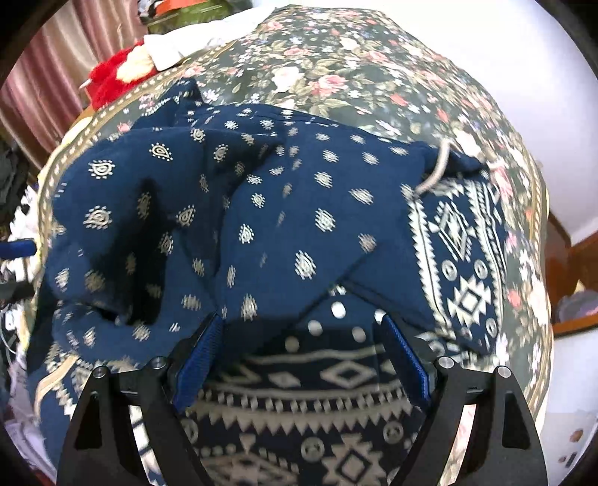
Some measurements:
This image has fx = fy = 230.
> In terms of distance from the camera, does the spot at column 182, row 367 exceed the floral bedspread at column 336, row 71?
No.
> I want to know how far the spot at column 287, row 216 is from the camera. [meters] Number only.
0.136
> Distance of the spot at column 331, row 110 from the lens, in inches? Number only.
8.7
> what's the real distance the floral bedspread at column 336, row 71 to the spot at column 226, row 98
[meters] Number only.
0.159
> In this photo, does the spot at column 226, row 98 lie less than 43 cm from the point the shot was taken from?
Yes.
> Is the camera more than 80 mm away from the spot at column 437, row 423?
No.
